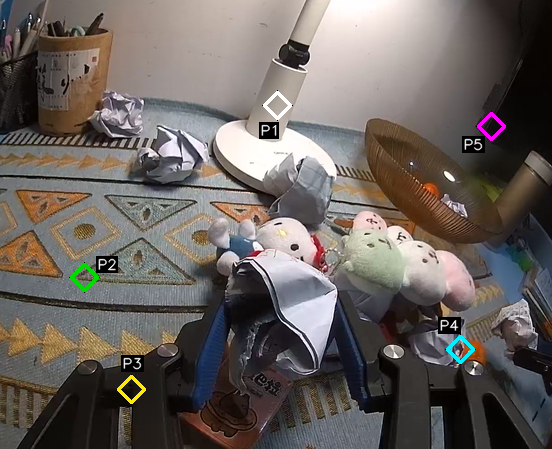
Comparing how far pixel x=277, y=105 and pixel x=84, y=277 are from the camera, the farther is pixel x=277, y=105.
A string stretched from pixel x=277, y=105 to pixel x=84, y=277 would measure 273 mm.
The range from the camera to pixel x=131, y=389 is 62 mm.
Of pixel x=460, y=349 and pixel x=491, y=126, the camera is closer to pixel x=460, y=349.
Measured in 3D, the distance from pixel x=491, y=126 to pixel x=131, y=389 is 571 mm.
